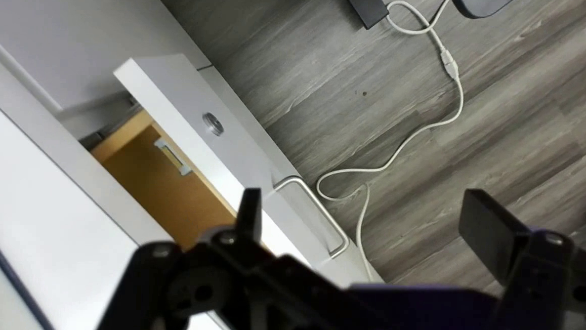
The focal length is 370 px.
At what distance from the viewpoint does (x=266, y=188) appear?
35.8 centimetres

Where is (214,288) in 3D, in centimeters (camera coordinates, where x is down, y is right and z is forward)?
(3.8, -2.4, 11.5)

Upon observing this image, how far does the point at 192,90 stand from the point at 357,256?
996 millimetres

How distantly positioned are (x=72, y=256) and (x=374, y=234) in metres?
1.073

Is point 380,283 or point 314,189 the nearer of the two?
point 314,189

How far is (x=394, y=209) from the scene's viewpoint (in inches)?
48.39

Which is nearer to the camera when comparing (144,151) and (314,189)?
(144,151)

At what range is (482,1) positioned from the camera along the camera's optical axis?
338 mm

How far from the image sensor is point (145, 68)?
28.2 centimetres

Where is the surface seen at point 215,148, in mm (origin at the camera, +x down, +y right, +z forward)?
(-14, -64, 306)

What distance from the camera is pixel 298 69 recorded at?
1067 mm

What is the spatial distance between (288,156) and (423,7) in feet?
1.881

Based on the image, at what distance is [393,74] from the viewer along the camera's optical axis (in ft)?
3.581

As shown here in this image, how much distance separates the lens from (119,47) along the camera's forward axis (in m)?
0.498

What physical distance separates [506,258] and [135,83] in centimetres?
25.8

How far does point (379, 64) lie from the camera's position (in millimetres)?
1079

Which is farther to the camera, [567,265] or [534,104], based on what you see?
[534,104]

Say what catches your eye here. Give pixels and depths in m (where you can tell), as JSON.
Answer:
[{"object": "white cable", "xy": [393, 155]}, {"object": "drawer", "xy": [185, 91], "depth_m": 0.330}]
